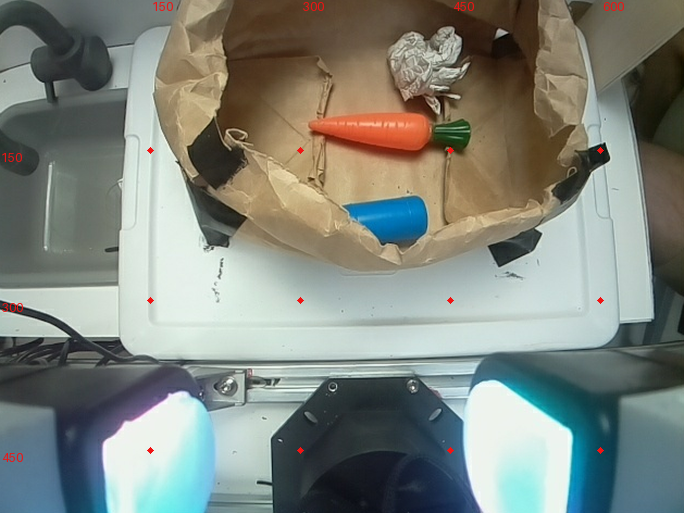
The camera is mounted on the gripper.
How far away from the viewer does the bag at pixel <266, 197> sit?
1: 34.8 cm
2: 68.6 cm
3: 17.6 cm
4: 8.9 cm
3

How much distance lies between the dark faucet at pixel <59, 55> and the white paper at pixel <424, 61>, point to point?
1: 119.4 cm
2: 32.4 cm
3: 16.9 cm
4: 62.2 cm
2

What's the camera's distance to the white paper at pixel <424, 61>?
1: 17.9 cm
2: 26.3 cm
2

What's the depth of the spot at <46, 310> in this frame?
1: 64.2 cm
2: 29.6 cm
2

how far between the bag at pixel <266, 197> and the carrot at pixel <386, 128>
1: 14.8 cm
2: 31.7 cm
1

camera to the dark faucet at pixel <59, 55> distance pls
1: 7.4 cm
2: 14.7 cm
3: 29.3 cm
3

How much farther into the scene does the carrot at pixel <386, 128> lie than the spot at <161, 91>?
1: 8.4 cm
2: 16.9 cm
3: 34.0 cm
1

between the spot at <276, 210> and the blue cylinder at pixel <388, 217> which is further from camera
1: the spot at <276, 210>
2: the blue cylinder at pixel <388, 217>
2

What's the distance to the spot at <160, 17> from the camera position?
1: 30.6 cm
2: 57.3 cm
1

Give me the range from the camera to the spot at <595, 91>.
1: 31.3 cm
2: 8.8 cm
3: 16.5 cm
1

